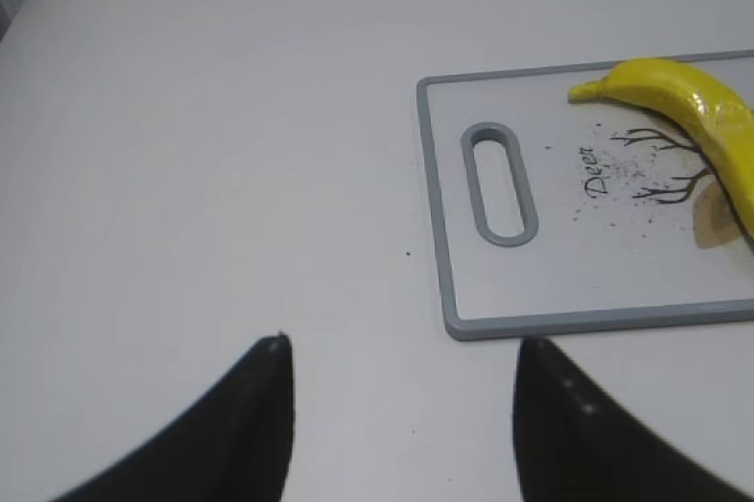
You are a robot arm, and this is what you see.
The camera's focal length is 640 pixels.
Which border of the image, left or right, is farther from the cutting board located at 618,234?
Left.

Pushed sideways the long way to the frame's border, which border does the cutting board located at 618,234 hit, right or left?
Left.

